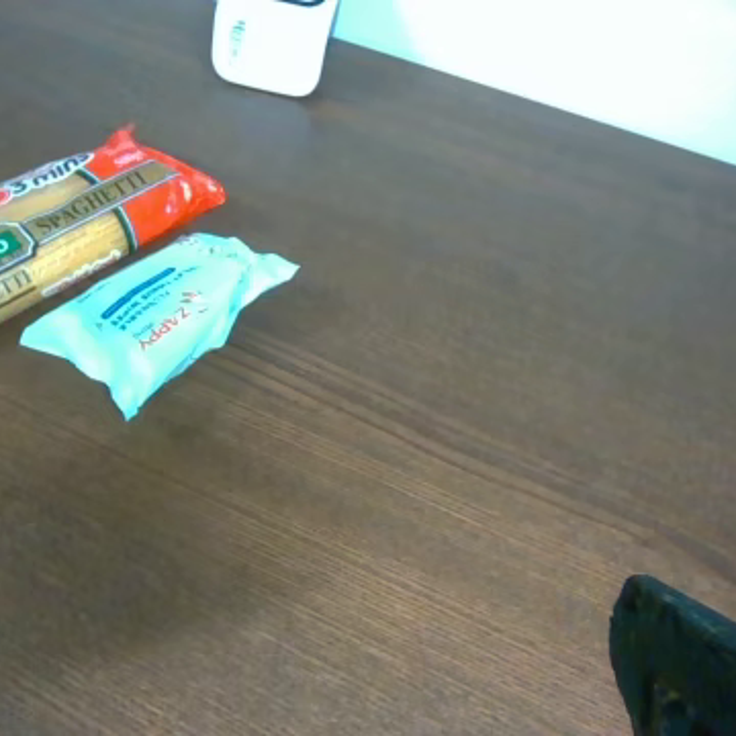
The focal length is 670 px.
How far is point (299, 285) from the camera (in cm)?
40.5
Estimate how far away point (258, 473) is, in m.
0.317
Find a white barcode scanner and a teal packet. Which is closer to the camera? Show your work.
White barcode scanner: at (279, 37), depth ~ 52.1 cm
Teal packet: at (152, 317), depth ~ 32.5 cm
Depths: 32.5 < 52.1
Closer: teal packet
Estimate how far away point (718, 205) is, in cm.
53.2
